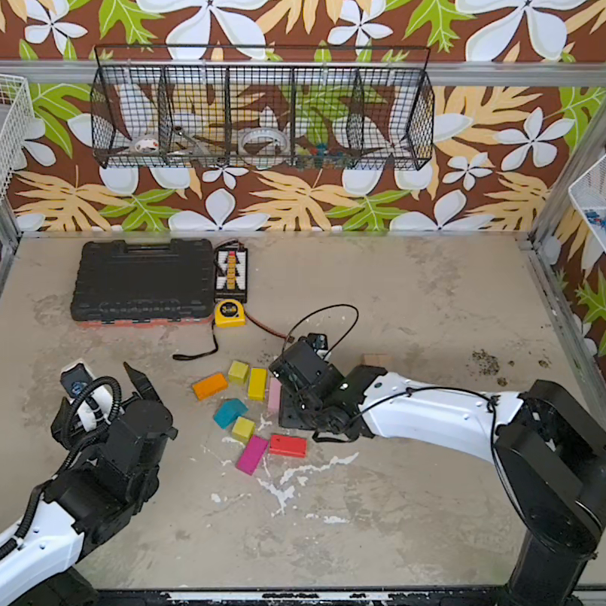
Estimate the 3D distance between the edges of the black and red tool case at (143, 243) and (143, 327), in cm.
19.7
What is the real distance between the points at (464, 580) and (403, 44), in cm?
84.3
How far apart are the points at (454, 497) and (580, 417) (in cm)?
42.0
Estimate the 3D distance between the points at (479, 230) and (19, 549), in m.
1.12
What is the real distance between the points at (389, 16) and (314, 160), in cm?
25.3
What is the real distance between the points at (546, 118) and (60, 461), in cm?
102.6
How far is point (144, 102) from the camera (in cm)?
98.4
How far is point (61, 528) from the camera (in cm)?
56.0
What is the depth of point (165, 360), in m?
1.03
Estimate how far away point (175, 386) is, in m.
1.00
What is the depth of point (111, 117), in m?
0.99
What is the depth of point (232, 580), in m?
0.80
